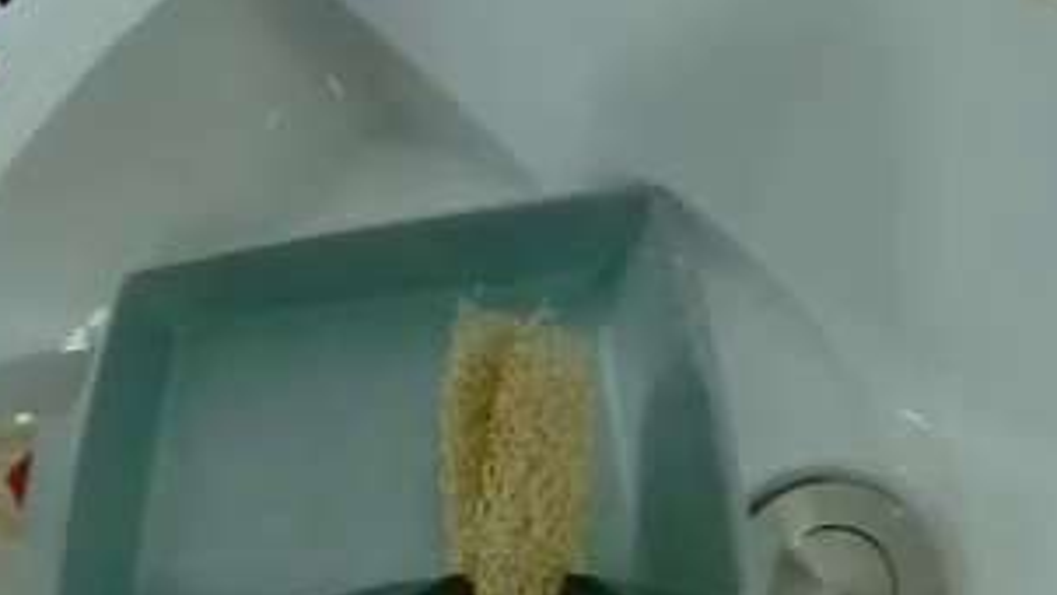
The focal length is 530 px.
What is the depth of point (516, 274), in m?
0.175
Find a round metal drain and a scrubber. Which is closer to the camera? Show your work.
Round metal drain: pixel (838, 561), depth ≈ 12.8 cm
Scrubber: pixel (519, 449), depth ≈ 10.0 cm
Comparison: 10.0 < 12.8
Answer: scrubber
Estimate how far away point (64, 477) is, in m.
0.142
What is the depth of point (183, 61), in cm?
19.5
